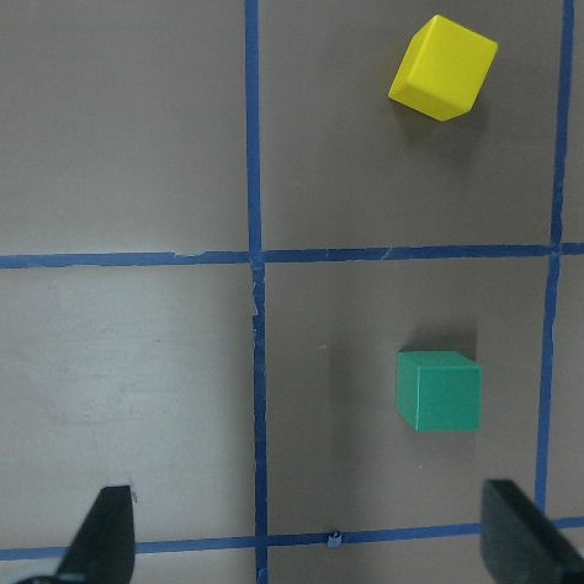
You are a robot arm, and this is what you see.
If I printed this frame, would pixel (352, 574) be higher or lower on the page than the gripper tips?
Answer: Pixel (352, 574) is lower in the frame.
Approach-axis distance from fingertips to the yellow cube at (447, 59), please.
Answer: The yellow cube at (447, 59) is 25 centimetres ahead.
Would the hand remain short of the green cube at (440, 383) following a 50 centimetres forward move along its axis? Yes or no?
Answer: no
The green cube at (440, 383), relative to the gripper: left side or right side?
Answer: I'm going with right.
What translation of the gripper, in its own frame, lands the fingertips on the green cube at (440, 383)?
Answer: Measured from the fingertips in the gripper's frame, the green cube at (440, 383) lies 12 centimetres to the right, 4 centimetres down and 26 centimetres forward.
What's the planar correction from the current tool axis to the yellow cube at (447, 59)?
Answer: You'd move 11 centimetres to the right and 19 centimetres up.
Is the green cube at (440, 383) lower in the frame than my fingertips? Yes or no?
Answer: No.
